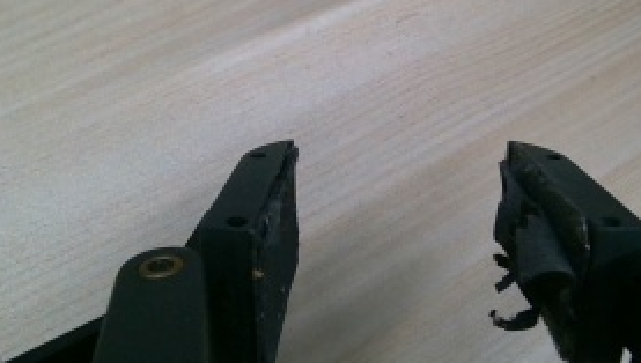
[INFO] the point at column 179, row 35/the point at column 15, row 324 farther from lens: the point at column 179, row 35
[INFO] the point at column 93, row 19 camera depth: 0.14 m
[INFO] distance from camera to the point at column 65, row 169: 0.13 m
[INFO] the point at column 526, row 345 observed depth: 0.12 m
[INFO] the point at column 130, row 211 observed depth: 0.13 m
